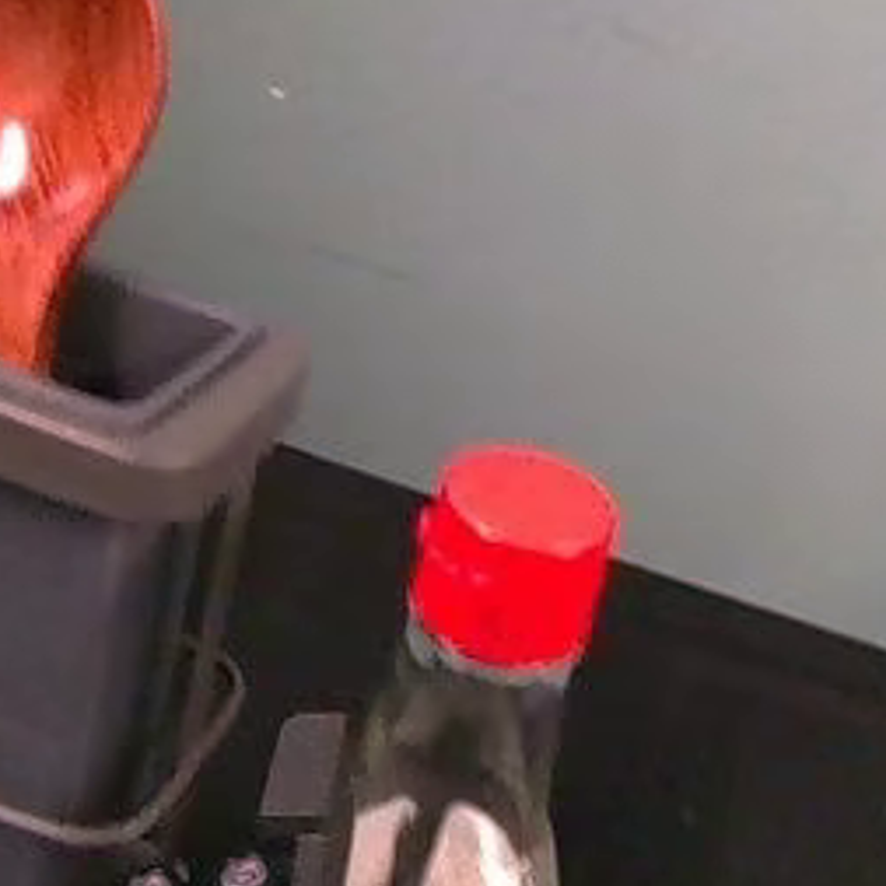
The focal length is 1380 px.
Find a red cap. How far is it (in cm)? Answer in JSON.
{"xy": [516, 530], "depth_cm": 20.8}
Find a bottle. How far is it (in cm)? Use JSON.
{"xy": [453, 863], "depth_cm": 22.5}
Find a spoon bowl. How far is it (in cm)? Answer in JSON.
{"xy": [12, 15], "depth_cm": 25.7}
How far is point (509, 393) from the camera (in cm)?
83.9
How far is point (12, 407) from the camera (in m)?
0.215
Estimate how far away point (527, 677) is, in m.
0.217
